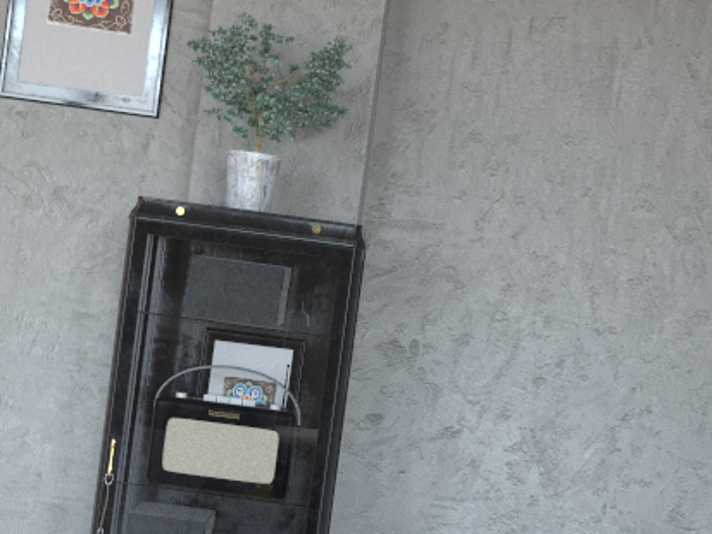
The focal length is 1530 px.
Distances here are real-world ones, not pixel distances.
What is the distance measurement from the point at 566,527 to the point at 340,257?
3.84 ft

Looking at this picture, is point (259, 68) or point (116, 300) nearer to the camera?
point (259, 68)

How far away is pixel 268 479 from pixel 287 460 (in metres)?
0.07

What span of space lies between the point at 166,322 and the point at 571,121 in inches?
52.7

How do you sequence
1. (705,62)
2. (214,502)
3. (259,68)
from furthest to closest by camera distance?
(705,62) → (259,68) → (214,502)

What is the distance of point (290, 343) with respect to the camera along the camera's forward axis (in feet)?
12.3

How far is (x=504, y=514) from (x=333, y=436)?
819 mm

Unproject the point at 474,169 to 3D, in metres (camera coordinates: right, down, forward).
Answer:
(0.34, -0.28, 4.33)

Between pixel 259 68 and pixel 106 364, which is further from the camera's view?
pixel 106 364

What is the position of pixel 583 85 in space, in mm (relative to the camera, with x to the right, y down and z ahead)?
(646, -515, 4317)

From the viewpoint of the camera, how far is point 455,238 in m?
4.33

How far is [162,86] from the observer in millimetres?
4359

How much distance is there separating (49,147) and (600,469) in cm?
181

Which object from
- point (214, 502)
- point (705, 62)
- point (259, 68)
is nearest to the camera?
point (214, 502)

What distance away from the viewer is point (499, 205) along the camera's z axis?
14.2 feet

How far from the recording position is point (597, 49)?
14.2ft

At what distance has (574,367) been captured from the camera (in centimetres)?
432

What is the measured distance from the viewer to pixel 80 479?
4377 millimetres

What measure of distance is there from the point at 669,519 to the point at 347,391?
105 cm

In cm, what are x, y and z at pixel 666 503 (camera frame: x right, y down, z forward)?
(89, 68, 432)

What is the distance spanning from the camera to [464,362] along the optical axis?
4.34 m

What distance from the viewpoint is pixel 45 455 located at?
438 centimetres

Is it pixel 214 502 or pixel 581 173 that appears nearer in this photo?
pixel 214 502
